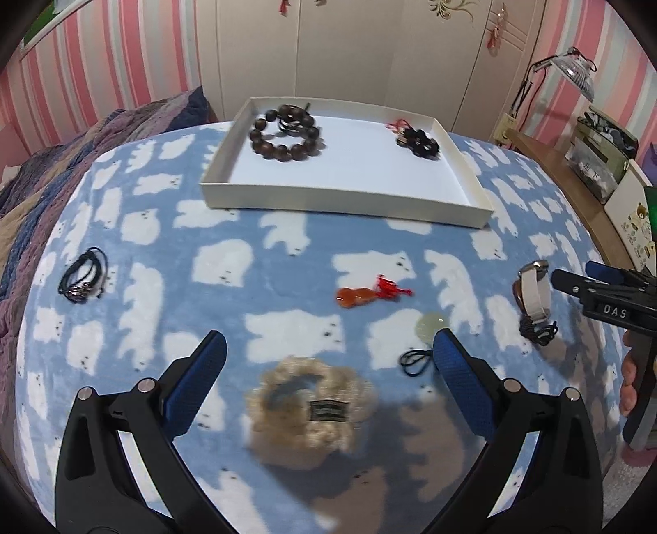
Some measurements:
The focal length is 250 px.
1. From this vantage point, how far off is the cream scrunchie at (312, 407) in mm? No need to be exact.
It's roughly 152 mm from the lens.
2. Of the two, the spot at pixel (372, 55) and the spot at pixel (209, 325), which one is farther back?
It would be the spot at pixel (372, 55).
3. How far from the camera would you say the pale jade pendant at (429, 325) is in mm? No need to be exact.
Somewhere near 206 mm.
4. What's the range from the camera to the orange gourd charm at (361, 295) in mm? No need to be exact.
It's about 213 mm away.
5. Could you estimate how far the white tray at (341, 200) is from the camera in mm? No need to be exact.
Looks like 249 mm.
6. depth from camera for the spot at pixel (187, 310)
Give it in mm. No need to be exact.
Maybe 191 mm.
